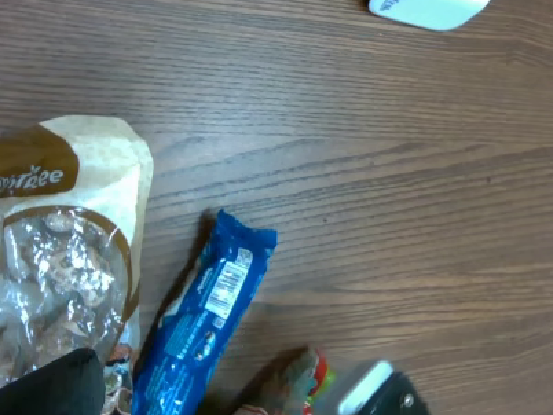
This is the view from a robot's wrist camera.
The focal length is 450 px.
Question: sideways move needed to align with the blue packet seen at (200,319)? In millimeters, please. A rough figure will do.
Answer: 86 millimeters left

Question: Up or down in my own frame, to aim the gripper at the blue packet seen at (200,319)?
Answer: Down

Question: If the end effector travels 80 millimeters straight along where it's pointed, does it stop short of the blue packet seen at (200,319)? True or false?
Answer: True

